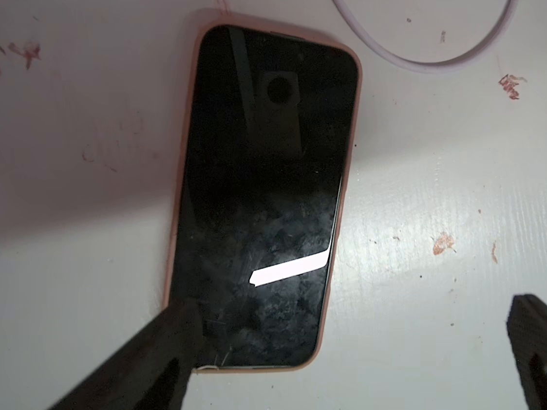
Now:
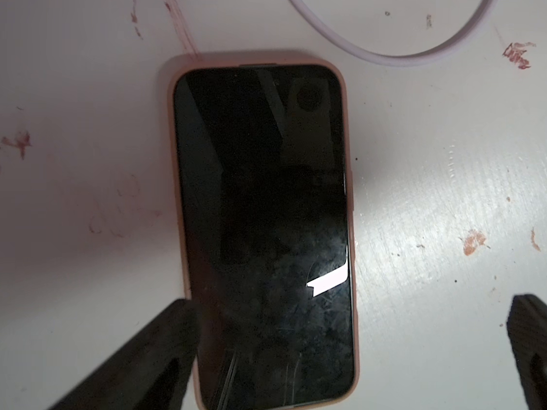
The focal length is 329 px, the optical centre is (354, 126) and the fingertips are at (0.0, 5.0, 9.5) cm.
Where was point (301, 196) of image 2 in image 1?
[303, 168]
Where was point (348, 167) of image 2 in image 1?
[349, 150]
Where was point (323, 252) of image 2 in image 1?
[311, 225]
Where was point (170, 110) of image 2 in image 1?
[194, 57]
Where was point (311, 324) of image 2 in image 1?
[286, 290]
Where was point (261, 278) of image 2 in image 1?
[247, 237]
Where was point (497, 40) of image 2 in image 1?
[496, 68]
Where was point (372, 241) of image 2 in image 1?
[355, 224]
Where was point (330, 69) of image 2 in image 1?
[350, 56]
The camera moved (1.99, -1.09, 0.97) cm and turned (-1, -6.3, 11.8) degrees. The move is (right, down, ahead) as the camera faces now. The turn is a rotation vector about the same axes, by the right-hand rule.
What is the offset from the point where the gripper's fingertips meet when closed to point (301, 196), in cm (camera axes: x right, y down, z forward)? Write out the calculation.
Match in image 1: (303, 168)
Lens distortion: small
Without the rotation = (303, 168) rotated by (1, 6.3, -11.8) degrees = (348, 168)
Parallax in x = 348 - 301 = 47 px
Pixels from centre = 348 - 354 = -6 px
Depth = (focal length × move right - pixels from centre × move ahead) / parallax = (329 × 1.99 - (-6) × 0.97) / 47 = (654.71 - (-5.82)) / 47 = 660.53 / 47 = 14.1 cm
Right of the camera ≈ -2.3 cm
Down from the camera ≈ 2.8 cm
Offset = (right, down, depth) - fingertips = (-2.3, 2.8, 14.1) - (0.0, 5.0, 9.5) = (-2.3, -2.2, 4.6) cm
Between the fingers? no
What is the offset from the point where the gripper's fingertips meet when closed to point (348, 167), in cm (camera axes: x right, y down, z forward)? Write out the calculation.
Match in image 1: (349, 150)
Lens distortion: small
Without the rotation = (349, 150) rotated by (1, 6.3, -11.8) degrees = (389, 141)
Parallax in x = 389 - 348 = 41 px
Pixels from centre = 389 - 354 = 35 px
Depth = (focal length × move right - pixels from centre × move ahead) / parallax = (329 × 1.99 - 35 × 0.97) / 41 = (654.71 - 33.95) / 41 = 620.76 / 41 = 15.1 cm
Right of the camera = (x - centre x) × depth / focal length = (348 - 354) × 15.1 / 329 = -0.3 cm
Down from the camera = (y - centre y) × depth / focal length = (167 - 126) × 15.1 / 329 = 1.9 cm
Offset = (right, down, depth) - fingertips = (-0.3, 1.9, 15.1) - (0.0, 5.0, 9.5) = (-0.3, -3.1, 5.6) cm
Between the fingers? no
